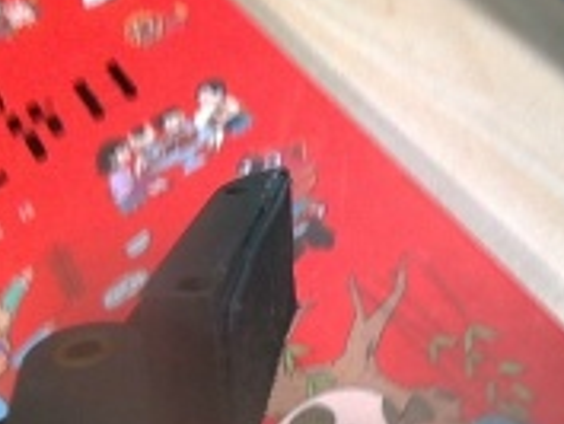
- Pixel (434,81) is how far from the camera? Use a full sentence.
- In camera coordinates, pixel (434,81) has a depth of 19.4 cm.
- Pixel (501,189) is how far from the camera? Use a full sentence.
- In camera coordinates, pixel (501,189) has a depth of 17.1 cm.
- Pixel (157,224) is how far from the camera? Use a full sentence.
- In camera coordinates, pixel (157,224) has a depth of 16.2 cm.
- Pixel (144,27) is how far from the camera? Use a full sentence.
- In camera coordinates, pixel (144,27) has a depth of 19.6 cm.
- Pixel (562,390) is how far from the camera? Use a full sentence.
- In camera coordinates, pixel (562,390) has a depth of 12.0 cm.
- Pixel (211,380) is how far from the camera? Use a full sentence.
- In camera coordinates, pixel (211,380) has a depth of 7.0 cm.
